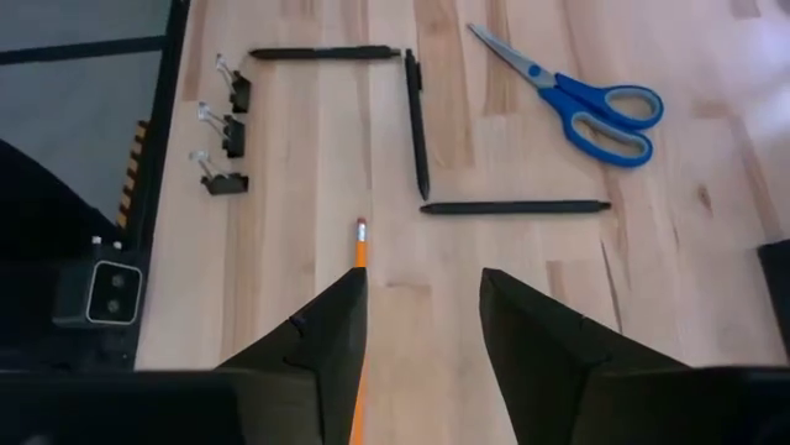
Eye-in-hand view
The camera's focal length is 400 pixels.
Going 0.4 metres along the direction the fingers point: short of the blue-handled scissors at <580, 101> still?
nope
Relative to the claw's center line in the wrist camera, how far up or down is the blue-handled scissors at <580, 101> in m?
up: 0.030 metres
Relative to my fingertips, how far to the side is the blue-handled scissors at <580, 101> in m?
right: 0.145 metres
